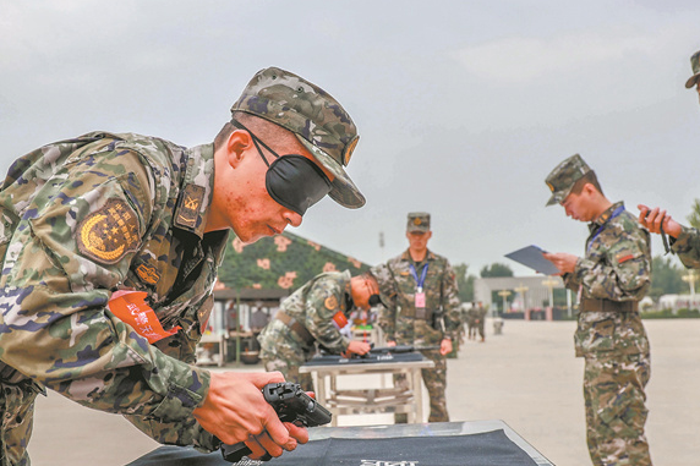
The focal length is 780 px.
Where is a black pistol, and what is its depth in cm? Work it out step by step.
Location: (286, 412)
Edge pixels: (223, 453), (310, 396)
Apparent size = √((310 − 223)² + (453 − 396)²) = 104 px
True size ≈ 16.1 cm
Depth = focal length × true size / apparent size = 780 × 16.1 / 104 = 120.8 cm
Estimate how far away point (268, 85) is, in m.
1.290
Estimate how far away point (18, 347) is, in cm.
94.0
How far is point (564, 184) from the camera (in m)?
2.861
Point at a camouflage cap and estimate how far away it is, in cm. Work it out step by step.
Location: (307, 124)
Edge pixels: (258, 72), (364, 204)
Apparent size = √((364 − 258)² + (204 − 72)²) = 169 px
True size ≈ 27.9 cm
Depth = focal length × true size / apparent size = 780 × 27.9 / 169 = 128.8 cm
